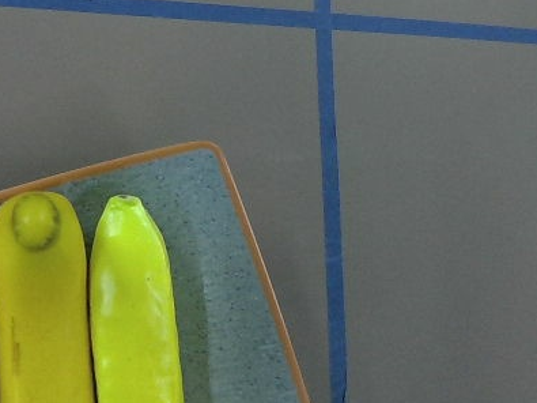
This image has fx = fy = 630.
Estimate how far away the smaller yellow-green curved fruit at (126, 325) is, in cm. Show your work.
Physical size ≈ 3.3 cm
Endpoints: (92, 329), (174, 321)
Size in pixels = √((174 − 92)² + (329 − 321)²) = 82 px
Distance = focal length × physical size / size in pixels = 630 × 3.3 / 82 = 25.4 cm
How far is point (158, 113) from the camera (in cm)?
33.8
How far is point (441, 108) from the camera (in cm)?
38.4
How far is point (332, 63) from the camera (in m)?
0.370
